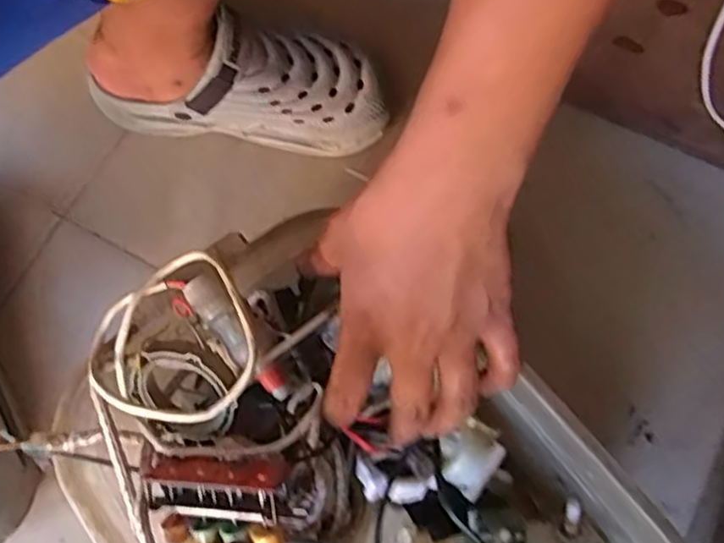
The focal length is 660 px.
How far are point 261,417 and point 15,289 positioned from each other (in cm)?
32.0

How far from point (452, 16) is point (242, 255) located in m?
0.186

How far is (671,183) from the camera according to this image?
0.620 m

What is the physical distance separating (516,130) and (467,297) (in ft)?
0.276

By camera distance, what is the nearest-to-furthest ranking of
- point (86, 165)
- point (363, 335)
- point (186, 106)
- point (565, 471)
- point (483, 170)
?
point (483, 170) < point (363, 335) < point (565, 471) < point (186, 106) < point (86, 165)

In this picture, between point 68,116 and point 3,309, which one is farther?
point 68,116

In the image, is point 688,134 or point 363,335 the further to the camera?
point 688,134

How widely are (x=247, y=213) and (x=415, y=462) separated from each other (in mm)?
297

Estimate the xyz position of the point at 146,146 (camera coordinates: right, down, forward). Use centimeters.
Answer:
(-20.9, -12.1, 63.9)

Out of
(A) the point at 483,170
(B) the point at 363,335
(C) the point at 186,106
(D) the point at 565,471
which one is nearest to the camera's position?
(A) the point at 483,170

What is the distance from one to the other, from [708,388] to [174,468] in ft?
1.446

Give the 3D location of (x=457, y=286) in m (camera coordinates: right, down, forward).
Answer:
(0.046, 0.007, 0.321)

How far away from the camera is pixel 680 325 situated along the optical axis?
1.907 ft

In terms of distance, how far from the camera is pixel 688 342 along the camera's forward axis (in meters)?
0.576

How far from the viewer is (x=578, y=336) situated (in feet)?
1.927

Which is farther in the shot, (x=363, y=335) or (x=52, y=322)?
(x=52, y=322)

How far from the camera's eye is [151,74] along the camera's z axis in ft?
1.773

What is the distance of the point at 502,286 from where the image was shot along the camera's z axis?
337 millimetres

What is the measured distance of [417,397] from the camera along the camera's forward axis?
34.8cm

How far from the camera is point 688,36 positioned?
0.483m

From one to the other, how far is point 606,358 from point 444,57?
0.377 m

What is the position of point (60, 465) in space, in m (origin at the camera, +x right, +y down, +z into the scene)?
(-0.164, 0.106, 0.360)

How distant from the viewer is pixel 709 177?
61.9 centimetres
